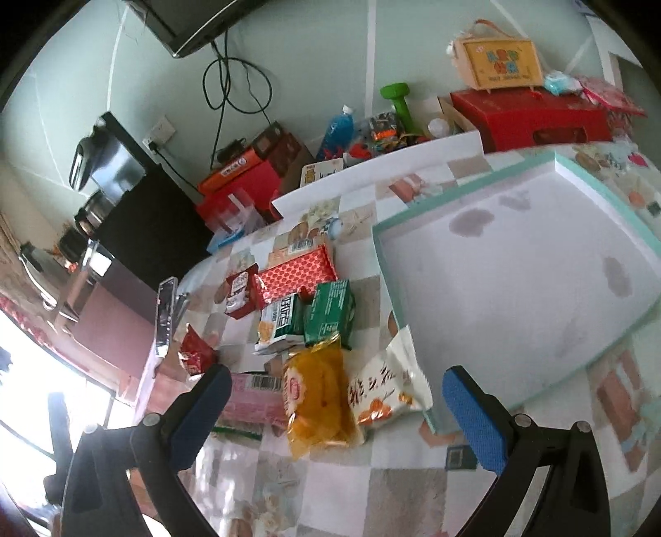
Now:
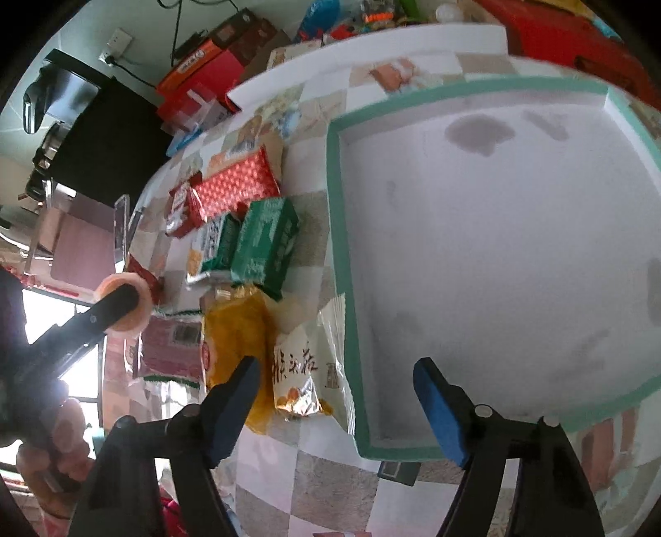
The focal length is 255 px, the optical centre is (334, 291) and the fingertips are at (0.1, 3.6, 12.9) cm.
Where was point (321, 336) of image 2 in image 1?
[393, 358]
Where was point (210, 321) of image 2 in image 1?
[297, 362]
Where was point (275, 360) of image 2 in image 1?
[352, 390]
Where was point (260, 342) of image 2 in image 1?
[336, 383]
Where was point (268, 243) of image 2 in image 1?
[338, 310]
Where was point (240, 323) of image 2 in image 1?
[323, 365]
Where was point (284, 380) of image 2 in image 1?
[364, 399]
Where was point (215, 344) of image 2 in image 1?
[303, 378]
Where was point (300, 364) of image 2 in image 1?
[380, 380]
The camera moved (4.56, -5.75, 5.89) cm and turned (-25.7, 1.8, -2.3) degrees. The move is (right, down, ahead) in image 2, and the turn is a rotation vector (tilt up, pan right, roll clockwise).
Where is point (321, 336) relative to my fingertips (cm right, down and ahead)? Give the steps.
Same point in image 1: (393, 358)
Lens distortion: small
Corrected for the turn = (393, 358) rotated by (25.7, -1.8, 2.3) degrees = (383, 244)
Disparity in y = 244 - 336 = -92 px
Pixels from centre = 244 - 291 = -47 px
Depth = (focal length × move down - pixels from centre × move ahead) / disparity = (255 × (-5.75) - (-47) × 5.89) / (-92) = (-1466.25 - (-276.83)) / (-92) = -1189.42 / (-92) = 12.9 cm
Right of the camera = (x - centre x) × depth / focal length = (321 - 334) × 12.9 / 255 = -0.7 cm
Down from the camera = (y - centre y) × depth / focal length = (336 - 291) × 12.9 / 255 = 2.3 cm
Offset = (right, down, depth) - fingertips = (-0.7, 2.3, 12.9) - (0.1, 3.6, 12.9) = (-0.8, -1.3, 0.0) cm
If I closed now, would that point be between the fingertips? maybe
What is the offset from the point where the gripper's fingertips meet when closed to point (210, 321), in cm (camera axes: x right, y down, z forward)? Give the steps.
Same point in image 1: (297, 362)
Lens distortion: too large to triangulate
Estimated depth ≈ 15.6 cm
Right of the camera ≈ -8.3 cm
Down from the camera ≈ 2.0 cm
Offset = (right, down, depth) - fingertips = (-8.3, 2.0, 15.6) - (0.1, 3.6, 12.9) = (-8.4, -1.6, 2.7) cm
If I closed now, would that point be between the fingertips? no
